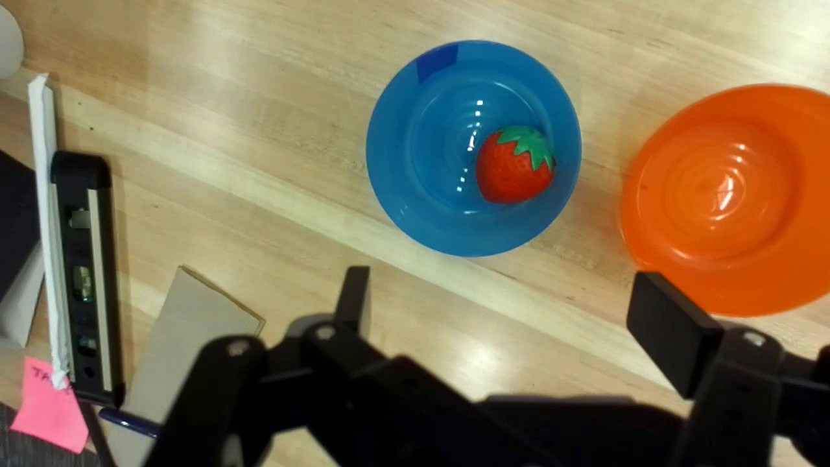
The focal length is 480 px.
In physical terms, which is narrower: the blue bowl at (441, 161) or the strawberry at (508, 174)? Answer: the strawberry
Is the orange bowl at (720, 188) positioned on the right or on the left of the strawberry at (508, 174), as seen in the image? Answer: right
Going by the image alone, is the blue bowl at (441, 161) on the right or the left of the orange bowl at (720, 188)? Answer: left
